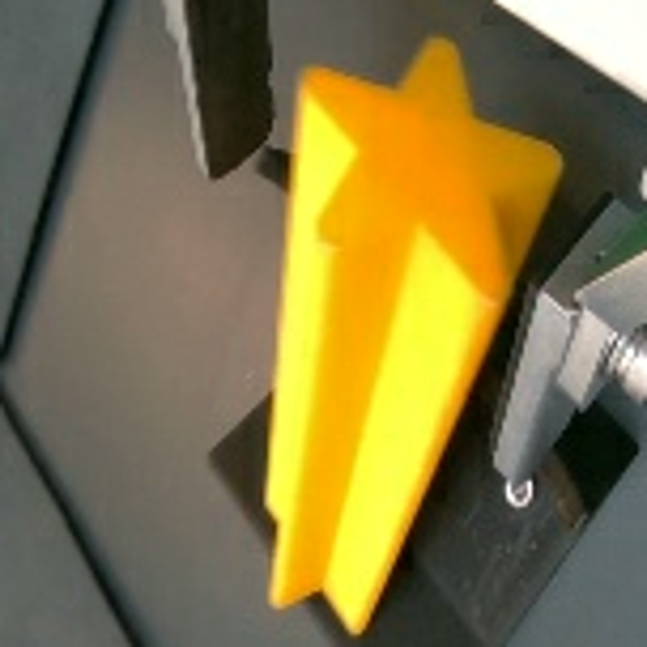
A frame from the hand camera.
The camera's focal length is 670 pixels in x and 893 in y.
Is point (x=6, y=440) more in the foreground than point (x=466, y=6)? Write 1 for yes and 0 for no. Answer: 0
What is the distance between the camera and point (x=487, y=117)? Roughly is fine. Answer: 240 millimetres
Taking depth into account, what's the distance between point (x=172, y=491) and point (x=466, y=6)? Roughly is fine. Answer: 216 millimetres
Determine whether point (x=172, y=491) is positioned at a distance of less than 100 millimetres from the camera. Write 1 for yes and 0 for no. Answer: 0
How far is point (x=185, y=623) from point (x=6, y=440)? Roughly is fine. Answer: 151 millimetres
Distance of point (x=142, y=517) from camera < 630 millimetres? Write 1 for yes and 0 for no. Answer: 1
